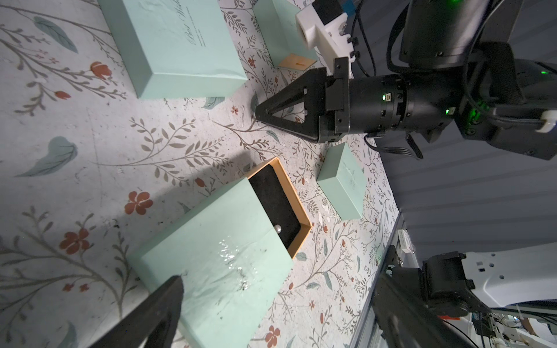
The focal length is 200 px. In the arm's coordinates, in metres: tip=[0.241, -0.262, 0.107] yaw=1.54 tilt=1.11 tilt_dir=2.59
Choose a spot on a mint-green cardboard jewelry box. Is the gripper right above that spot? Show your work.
Mint-green cardboard jewelry box: pixel (210, 250)
Going straight down, the gripper lands at: (219, 279)
Gap right in the picture ≈ -0.009 m
Gap up in the picture ≈ 0.017 m
Picture right, in the arm's axes = (cos(yaw), sin(yaw)) = (cos(1.54), sin(1.54)) = (0.031, 1.000)
Picture up, in the arm's axes = (-sin(yaw), cos(yaw)) = (-1.000, 0.031)
Move = gap right × picture right + gap up × picture up = -0.009 × (0.031, 1.000) + 0.017 × (-1.000, 0.031) = (-0.017, -0.008) m
New position = tip + move = (0.241, -0.262) + (-0.017, -0.008) = (0.224, -0.270) m
Distance to move = √((-0.017)² + (-0.008)²) = 0.019 m
Lined up (within 0.02 m)? 0.019 < 0.02, so yes
